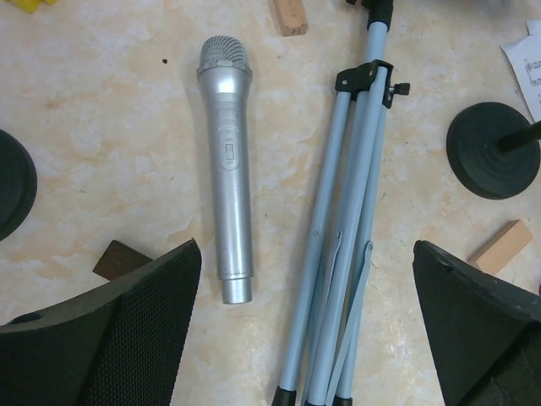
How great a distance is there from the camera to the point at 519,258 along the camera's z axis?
36.8 centimetres

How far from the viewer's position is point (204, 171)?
345 millimetres

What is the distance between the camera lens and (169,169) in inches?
13.43

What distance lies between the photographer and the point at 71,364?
2.77 inches

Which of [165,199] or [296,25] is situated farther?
[296,25]

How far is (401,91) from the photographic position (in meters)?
0.335

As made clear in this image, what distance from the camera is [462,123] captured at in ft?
1.207

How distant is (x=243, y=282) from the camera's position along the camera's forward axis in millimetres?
306

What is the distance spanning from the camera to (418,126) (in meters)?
0.381

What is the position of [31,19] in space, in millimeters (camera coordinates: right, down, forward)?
(-215, -166, 350)

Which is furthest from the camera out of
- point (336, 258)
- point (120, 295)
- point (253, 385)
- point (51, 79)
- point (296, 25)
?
point (296, 25)

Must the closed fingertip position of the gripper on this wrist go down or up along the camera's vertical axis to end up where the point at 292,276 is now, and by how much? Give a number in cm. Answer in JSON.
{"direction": "down", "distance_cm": 4.8}

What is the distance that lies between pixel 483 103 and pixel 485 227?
0.448 feet

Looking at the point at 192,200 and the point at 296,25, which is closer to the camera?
the point at 192,200

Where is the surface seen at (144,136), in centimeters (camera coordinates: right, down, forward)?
(-11.4, -6.0, 34.4)

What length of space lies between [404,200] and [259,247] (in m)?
0.156

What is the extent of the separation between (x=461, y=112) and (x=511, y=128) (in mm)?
58

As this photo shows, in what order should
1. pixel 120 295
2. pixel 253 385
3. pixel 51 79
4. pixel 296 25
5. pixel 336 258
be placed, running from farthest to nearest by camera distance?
1. pixel 296 25
2. pixel 51 79
3. pixel 253 385
4. pixel 336 258
5. pixel 120 295

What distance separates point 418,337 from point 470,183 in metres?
0.167

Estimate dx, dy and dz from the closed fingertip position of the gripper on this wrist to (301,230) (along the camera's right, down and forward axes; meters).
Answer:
(0.015, 0.007, 0.197)

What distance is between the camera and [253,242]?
0.339 m

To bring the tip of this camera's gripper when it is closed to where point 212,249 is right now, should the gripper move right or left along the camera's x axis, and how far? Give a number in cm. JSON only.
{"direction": "left", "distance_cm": 6.6}

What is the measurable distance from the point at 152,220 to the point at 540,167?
0.422 m

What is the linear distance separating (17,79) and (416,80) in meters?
0.386

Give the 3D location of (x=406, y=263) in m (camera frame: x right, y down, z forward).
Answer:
(0.135, 0.060, 0.352)

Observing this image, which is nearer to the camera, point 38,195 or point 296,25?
point 38,195

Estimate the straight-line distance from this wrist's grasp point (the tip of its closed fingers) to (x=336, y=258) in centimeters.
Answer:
15.4
